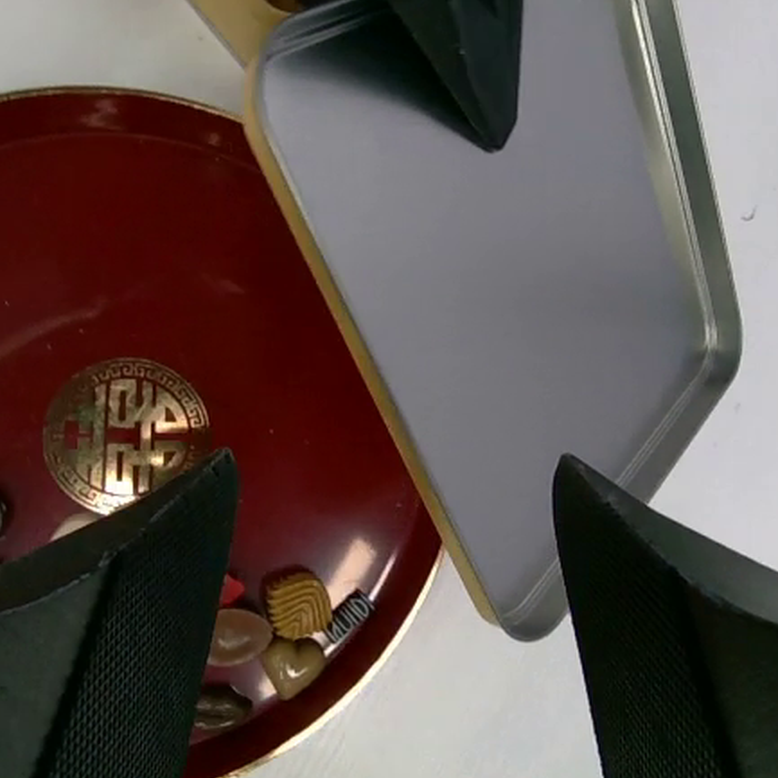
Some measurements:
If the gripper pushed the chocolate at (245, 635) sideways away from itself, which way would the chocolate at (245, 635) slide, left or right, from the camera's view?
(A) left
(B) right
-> (A) left
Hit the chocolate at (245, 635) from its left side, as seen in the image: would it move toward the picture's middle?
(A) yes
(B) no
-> (A) yes
